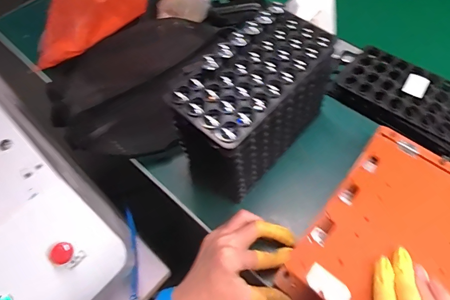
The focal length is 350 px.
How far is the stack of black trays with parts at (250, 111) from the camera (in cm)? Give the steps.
Endpoints: (292, 13), (200, 184)
Actual span ~ 25.0 cm
Span in the image = sqrt((292 - 200)**2 + (184 - 13)**2) = 194 px
Distance = focal length * actual span / span in the image = 350 * 25.0 / 194 = 45.1 cm
